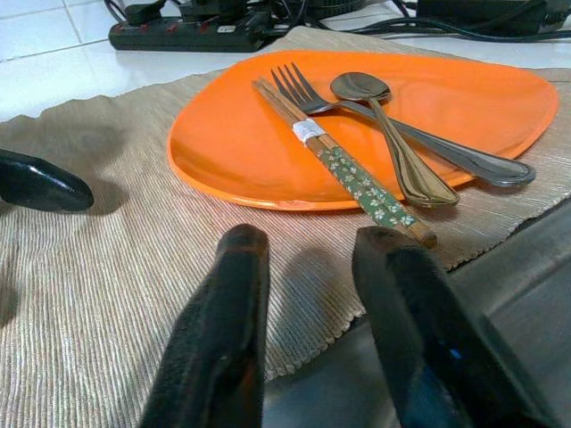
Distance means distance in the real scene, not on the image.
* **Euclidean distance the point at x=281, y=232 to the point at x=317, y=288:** 0.035 meters
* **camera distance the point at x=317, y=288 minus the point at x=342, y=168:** -0.036 meters
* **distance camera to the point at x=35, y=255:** 0.157 meters
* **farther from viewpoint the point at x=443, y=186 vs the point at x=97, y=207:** the point at x=97, y=207
